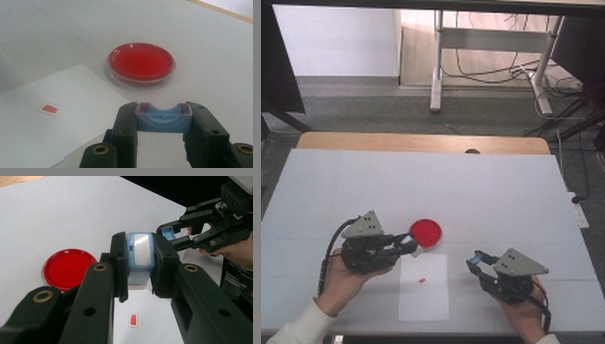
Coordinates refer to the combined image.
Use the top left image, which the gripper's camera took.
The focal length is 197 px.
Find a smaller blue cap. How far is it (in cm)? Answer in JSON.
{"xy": [162, 118], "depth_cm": 8.1}
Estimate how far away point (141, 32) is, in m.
0.312
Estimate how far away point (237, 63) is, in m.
0.268
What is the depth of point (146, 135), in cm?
17.0
